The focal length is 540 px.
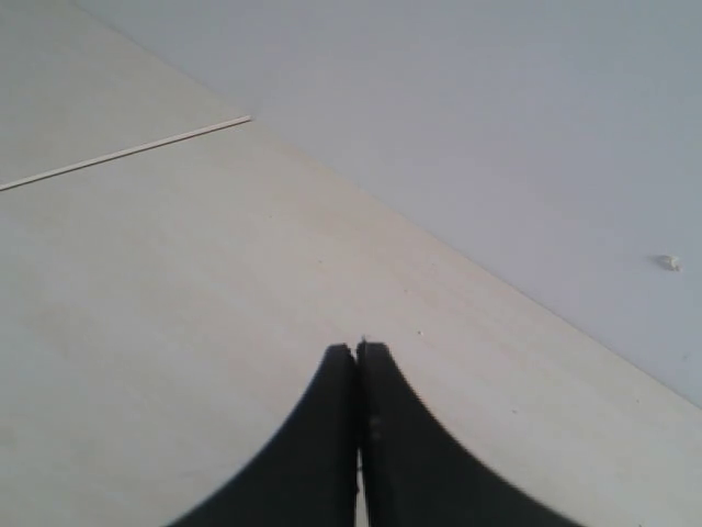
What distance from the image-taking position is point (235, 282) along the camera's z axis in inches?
17.40

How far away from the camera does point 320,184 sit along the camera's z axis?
635 mm

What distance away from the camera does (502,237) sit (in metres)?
0.623

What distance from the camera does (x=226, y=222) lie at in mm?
500

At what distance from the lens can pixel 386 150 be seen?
63.0 centimetres

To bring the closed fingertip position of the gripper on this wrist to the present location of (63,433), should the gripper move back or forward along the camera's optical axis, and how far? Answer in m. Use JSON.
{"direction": "forward", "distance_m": 0.157}

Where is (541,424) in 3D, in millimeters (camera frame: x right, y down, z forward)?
(172, 165, 487)

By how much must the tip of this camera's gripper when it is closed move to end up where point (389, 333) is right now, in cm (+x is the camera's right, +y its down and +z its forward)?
(3.5, 5.3, 36.5)

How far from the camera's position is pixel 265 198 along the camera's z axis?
560 mm

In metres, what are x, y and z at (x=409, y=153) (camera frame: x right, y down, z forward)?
(0.070, -0.099, 0.619)

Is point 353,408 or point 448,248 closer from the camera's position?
point 353,408

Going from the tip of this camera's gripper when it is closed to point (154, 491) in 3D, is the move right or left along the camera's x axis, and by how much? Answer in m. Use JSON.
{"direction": "left", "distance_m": 0.100}

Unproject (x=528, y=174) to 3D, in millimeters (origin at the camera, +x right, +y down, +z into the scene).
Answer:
(194, -70, 586)

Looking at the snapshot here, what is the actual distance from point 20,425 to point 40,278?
11.3 centimetres

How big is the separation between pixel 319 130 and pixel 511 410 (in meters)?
0.376

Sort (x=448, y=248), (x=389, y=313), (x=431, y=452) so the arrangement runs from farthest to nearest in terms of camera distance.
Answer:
(x=448, y=248), (x=389, y=313), (x=431, y=452)

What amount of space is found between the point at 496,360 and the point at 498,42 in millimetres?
320

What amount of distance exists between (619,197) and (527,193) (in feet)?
0.297

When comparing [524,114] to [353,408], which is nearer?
[353,408]

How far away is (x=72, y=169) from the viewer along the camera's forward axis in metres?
0.461

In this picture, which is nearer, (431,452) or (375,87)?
(431,452)

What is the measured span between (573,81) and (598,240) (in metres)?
0.172

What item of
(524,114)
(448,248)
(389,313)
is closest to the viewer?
(389,313)

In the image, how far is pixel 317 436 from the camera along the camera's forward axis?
8.0cm

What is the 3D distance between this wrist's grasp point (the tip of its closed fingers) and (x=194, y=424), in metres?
0.235

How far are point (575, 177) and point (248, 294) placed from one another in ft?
1.197

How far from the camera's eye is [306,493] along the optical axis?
0.065 metres
